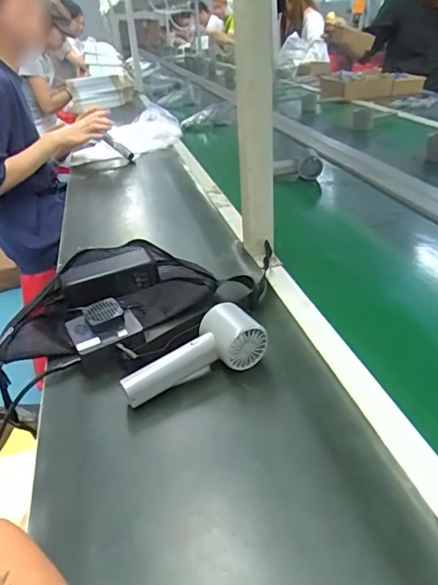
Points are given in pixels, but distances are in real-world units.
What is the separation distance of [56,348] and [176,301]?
0.161m

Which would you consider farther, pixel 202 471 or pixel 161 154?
pixel 161 154

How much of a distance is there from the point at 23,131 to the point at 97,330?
0.887 metres

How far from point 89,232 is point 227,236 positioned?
0.463m

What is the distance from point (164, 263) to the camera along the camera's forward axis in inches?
27.08

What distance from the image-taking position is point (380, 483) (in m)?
0.374

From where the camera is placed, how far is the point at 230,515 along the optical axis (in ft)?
1.247

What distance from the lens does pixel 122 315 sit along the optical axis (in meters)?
0.565

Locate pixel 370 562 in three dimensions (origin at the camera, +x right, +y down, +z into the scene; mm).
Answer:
(106, 190, 331)

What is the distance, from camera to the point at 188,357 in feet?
1.617

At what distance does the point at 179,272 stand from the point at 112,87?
1.843 metres

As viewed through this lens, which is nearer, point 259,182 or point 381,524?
point 381,524

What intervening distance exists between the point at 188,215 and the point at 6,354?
51.8 cm

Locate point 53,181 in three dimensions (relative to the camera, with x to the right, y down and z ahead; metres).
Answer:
(-0.508, -0.341, 1.443)

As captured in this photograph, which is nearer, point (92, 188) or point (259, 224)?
point (259, 224)

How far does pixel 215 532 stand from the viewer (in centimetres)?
36.8

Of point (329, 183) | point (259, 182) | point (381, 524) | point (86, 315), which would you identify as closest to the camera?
point (381, 524)

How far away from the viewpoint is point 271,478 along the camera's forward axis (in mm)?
399

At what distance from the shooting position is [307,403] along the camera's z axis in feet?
1.509

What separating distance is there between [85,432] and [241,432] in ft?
0.521

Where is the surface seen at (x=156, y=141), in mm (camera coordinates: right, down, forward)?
(-196, -476, 1482)

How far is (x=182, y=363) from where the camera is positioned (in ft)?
1.617

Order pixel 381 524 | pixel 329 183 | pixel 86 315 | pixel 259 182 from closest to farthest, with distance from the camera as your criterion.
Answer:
1. pixel 381 524
2. pixel 86 315
3. pixel 259 182
4. pixel 329 183
